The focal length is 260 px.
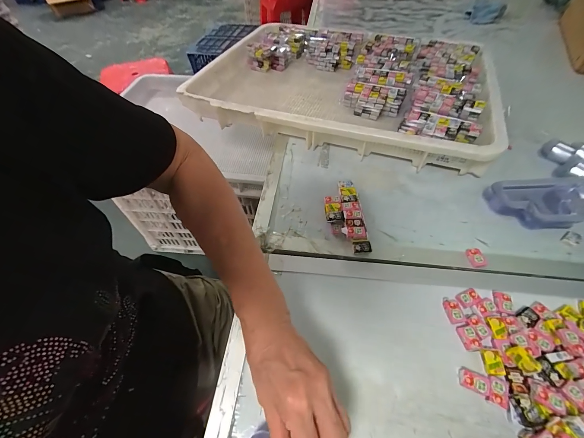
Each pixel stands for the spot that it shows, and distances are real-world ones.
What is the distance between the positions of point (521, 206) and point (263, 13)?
1.996 m

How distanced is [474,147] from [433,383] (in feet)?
1.105

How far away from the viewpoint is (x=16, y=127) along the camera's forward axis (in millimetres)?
228

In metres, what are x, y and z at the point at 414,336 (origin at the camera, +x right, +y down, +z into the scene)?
(0.146, 0.140, 0.311)

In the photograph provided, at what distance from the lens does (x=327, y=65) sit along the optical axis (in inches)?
25.93

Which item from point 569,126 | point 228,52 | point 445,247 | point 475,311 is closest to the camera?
point 475,311

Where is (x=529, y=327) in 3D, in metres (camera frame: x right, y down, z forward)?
(0.276, 0.126, 0.303)

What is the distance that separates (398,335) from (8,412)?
0.334 meters

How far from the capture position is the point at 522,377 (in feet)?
0.901

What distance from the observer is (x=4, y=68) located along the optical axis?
0.650 ft

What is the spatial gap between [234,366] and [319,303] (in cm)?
12.4

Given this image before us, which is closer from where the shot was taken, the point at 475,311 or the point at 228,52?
the point at 475,311

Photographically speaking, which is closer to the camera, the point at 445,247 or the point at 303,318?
the point at 303,318

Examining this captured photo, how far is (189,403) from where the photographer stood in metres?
0.348

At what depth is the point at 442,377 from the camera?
28.4cm

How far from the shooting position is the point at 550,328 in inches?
11.73

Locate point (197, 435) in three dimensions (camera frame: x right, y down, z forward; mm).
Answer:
(-133, 304, 367)

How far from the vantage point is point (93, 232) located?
0.290 m

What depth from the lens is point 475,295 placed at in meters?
0.327

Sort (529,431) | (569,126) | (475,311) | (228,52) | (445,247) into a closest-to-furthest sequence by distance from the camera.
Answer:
(529,431) → (475,311) → (445,247) → (228,52) → (569,126)

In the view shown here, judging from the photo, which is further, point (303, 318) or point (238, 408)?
point (303, 318)

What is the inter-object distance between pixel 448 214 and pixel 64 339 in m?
0.478

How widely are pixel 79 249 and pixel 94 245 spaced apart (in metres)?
0.016
